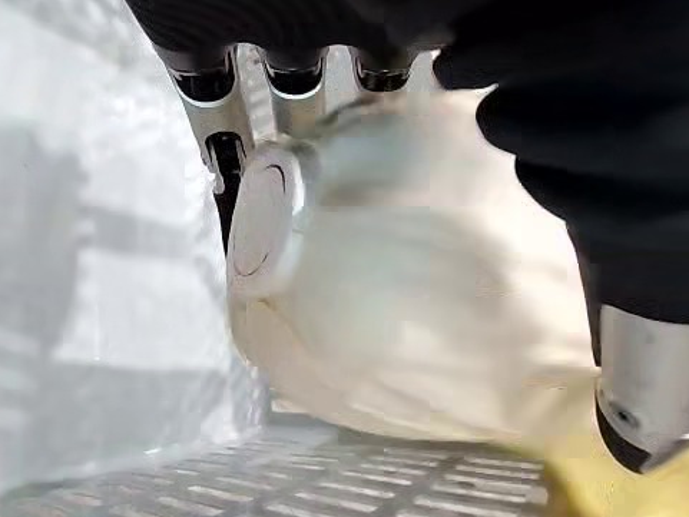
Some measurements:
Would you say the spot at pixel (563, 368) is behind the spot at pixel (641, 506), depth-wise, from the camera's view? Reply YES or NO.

NO

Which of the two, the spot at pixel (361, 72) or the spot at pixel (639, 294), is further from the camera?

The spot at pixel (361, 72)

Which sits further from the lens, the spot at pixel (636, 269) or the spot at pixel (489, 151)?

The spot at pixel (489, 151)

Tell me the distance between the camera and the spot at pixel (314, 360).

0.117 m

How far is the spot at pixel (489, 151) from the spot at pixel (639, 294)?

0.057 m

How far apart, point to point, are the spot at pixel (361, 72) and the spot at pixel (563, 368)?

0.100 m

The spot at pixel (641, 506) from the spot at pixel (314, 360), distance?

0.123 m

